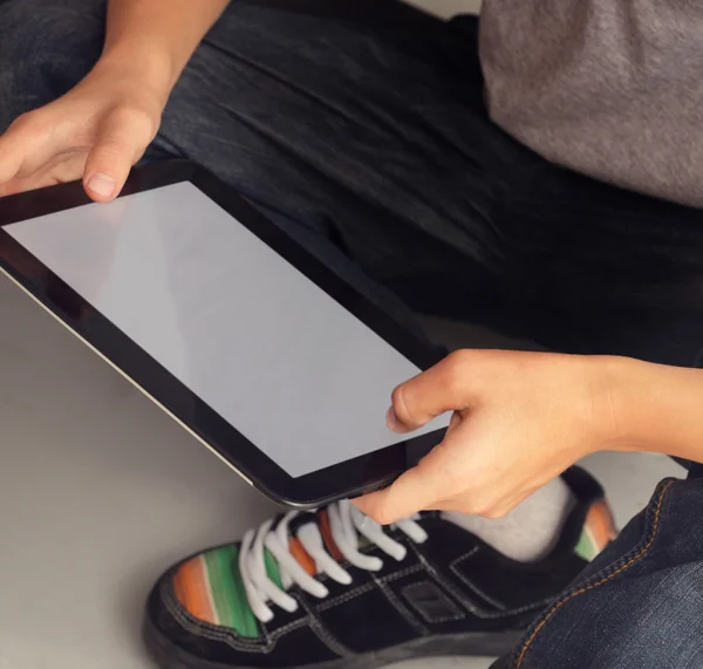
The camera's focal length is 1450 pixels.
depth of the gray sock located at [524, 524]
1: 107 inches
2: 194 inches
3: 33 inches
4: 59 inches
3
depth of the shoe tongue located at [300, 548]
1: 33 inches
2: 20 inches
1
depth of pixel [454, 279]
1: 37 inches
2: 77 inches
1
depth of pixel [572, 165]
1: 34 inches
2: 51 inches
1
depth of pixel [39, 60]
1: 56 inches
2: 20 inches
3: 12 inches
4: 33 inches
4
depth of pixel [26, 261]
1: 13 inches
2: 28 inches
2
